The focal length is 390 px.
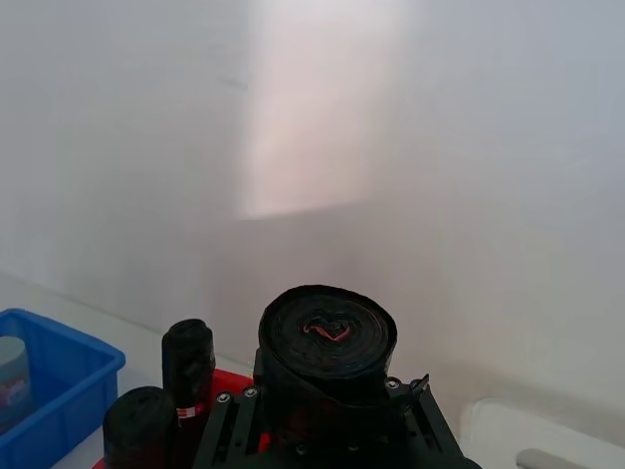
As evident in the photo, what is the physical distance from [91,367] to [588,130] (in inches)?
20.49

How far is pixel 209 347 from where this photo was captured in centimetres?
32.2

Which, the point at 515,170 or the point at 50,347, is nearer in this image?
the point at 515,170

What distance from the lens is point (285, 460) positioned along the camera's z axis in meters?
0.108

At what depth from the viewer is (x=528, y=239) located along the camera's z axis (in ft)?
1.145

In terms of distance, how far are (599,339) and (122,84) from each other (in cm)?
56.6

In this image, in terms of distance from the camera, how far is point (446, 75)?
33.3 centimetres

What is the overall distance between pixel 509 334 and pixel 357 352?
12.53 inches

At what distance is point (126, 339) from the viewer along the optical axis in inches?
21.33

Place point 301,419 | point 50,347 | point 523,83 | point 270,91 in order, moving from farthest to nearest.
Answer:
point 50,347
point 270,91
point 523,83
point 301,419

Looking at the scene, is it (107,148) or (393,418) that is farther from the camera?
(107,148)

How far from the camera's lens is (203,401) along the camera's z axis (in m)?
0.323

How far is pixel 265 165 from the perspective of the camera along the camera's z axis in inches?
16.73

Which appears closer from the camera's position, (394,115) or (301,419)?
(301,419)

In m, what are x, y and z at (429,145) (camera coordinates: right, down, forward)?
(0.106, -0.081, 0.357)

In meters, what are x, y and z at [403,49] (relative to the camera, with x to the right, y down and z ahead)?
(0.079, -0.161, 0.339)

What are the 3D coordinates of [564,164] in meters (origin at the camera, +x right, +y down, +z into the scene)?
(0.207, -0.057, 0.321)

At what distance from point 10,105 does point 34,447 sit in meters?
0.457

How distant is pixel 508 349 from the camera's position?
1.272 ft

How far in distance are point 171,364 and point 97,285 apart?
0.348 m

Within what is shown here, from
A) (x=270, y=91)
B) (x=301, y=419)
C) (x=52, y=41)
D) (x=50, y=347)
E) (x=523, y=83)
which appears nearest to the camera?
(x=301, y=419)

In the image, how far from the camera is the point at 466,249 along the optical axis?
1.223ft

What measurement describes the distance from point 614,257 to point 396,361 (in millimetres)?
230
